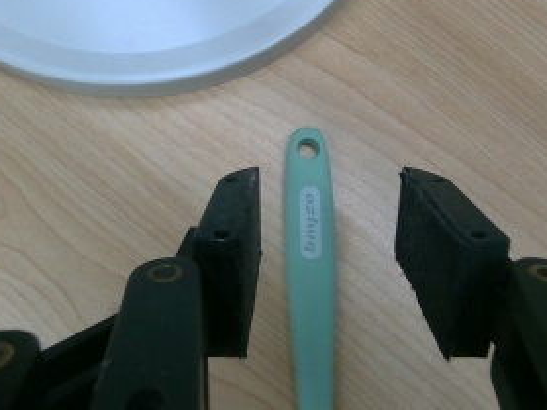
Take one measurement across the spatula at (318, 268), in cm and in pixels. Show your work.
Real size ≈ 1.7 cm
Edge pixels: (287, 268), (336, 268)
Size in the image = 336 - 287 = 49 px
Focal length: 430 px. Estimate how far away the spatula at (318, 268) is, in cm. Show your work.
Distance = focal length × real size / size in the image = 430 × 1.7 / 49 = 14.9 cm
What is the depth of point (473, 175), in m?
0.159
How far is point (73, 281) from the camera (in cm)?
14.8
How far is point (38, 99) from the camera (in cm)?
15.8
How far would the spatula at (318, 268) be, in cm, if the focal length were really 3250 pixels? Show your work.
Distance = focal length × real size / size in the image = 3250 × 1.7 / 49 = 112.8 cm
